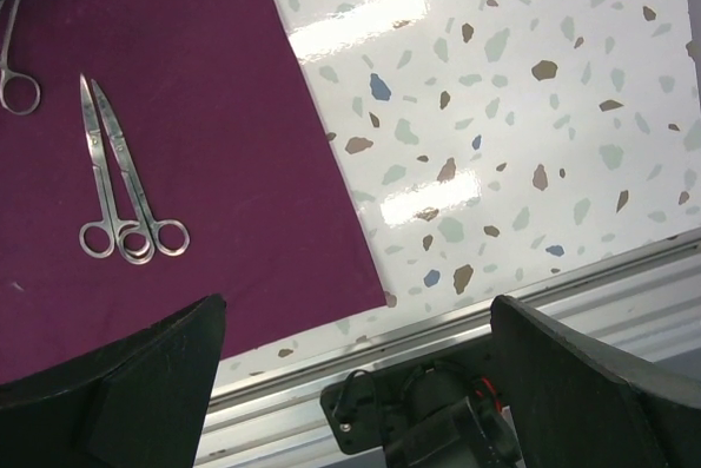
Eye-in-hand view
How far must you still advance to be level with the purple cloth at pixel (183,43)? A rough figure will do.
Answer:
~9in.
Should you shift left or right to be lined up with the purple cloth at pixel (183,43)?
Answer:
Left.
